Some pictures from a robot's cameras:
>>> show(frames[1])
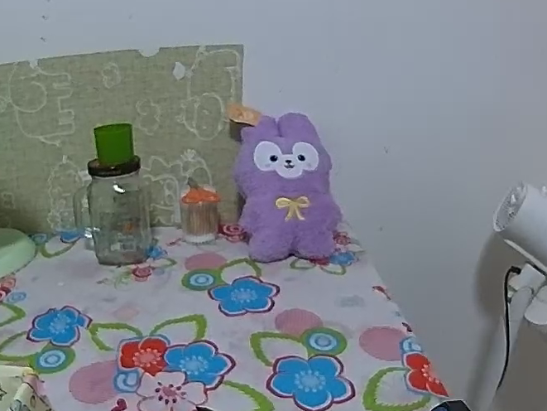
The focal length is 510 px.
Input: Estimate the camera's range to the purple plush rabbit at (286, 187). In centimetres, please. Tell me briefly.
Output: 67.5 cm from the camera.
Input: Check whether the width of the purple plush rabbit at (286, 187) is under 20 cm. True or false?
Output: true
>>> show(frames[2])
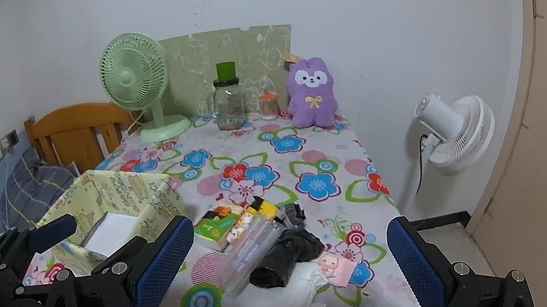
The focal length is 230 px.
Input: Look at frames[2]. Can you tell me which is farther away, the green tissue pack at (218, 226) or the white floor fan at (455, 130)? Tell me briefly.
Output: The white floor fan, I'd say.
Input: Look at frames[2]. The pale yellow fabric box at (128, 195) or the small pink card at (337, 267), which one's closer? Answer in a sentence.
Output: Pretty sure it's the small pink card.
